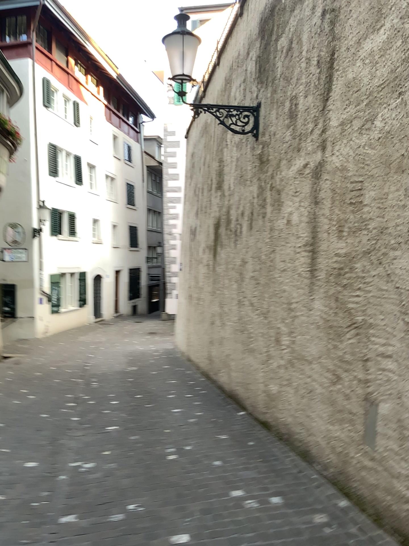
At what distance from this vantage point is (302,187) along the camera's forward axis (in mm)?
3986

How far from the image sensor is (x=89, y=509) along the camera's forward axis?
3.11 m

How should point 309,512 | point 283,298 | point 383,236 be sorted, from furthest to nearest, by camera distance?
point 283,298, point 309,512, point 383,236

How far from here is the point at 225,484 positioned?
11.1 feet

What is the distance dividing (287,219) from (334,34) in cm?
160

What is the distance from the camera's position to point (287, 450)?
13.6 feet

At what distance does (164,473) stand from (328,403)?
1443 mm

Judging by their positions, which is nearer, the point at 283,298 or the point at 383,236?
the point at 383,236

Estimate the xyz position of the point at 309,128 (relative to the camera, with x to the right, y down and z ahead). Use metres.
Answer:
(0.91, -1.20, 3.91)

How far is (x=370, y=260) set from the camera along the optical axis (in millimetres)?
2781

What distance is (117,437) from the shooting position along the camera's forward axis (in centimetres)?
471

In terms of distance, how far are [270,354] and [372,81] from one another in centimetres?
280

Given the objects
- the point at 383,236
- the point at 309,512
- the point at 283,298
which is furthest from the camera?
the point at 283,298

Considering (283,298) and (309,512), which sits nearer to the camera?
(309,512)

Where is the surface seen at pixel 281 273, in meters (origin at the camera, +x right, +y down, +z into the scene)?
(0.76, 0.06, 4.45)

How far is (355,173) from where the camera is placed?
9.88 ft

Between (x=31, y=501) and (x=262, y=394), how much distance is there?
2.51 m

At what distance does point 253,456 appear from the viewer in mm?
3963

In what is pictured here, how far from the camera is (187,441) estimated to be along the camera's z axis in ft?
14.6

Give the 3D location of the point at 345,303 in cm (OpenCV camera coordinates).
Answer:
(96, 24, 306)

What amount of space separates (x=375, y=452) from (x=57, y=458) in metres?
2.85

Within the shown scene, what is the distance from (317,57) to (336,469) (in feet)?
10.5
